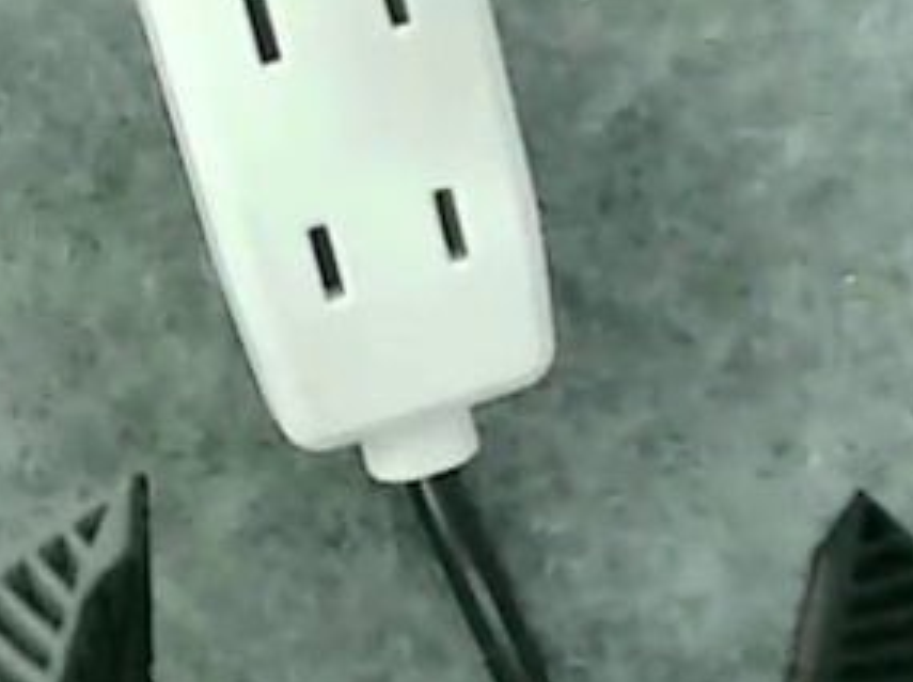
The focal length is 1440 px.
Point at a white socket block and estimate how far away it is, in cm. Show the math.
Location: (350, 164)
Edge pixels: (204, 230), (523, 145)
Span in pixels = sqrt((523 - 204)**2 + (230 - 145)**2) = 330 px
Real span ~ 3.0 cm
Depth = focal length * real span / span in pixels = 1440 * 3.0 / 330 = 13.1 cm
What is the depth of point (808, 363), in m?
0.159
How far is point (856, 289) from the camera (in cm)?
15.9
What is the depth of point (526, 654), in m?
0.154
